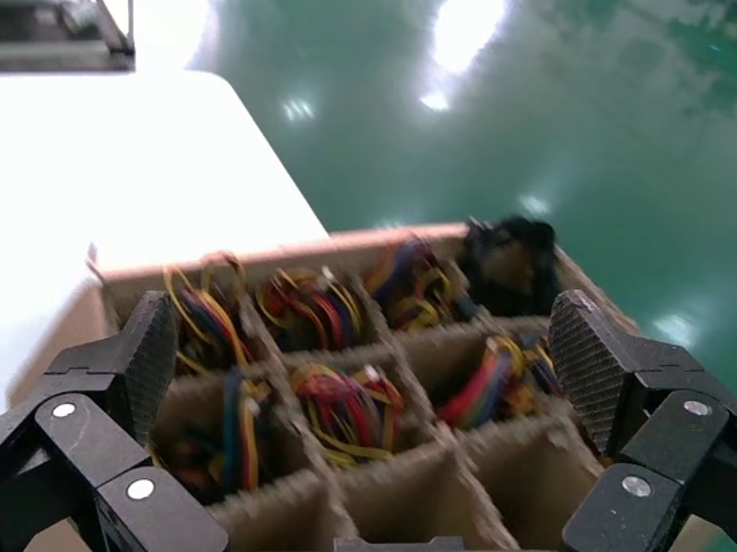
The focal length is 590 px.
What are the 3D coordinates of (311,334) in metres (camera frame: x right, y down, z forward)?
(-0.042, 0.042, 0.424)

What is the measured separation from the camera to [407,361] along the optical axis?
1.464ft

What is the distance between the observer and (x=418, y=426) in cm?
40.4

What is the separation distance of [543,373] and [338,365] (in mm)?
154

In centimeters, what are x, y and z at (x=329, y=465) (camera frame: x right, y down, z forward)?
(-2.4, 11.3, 34.9)

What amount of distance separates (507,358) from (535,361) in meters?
0.03

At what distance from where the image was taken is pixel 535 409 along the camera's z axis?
431 mm

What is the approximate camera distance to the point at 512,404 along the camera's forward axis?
16.98 inches

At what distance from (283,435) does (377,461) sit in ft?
0.20

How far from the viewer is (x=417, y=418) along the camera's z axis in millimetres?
407

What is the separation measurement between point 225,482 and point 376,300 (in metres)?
0.18

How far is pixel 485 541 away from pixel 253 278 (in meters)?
0.23

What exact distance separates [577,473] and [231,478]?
0.23 metres

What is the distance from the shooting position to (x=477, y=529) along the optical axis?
1.160 feet

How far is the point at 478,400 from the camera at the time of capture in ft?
1.34

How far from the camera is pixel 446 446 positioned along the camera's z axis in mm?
378

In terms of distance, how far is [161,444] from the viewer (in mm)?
367

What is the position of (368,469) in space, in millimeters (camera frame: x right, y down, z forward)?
(-1, 115, 350)
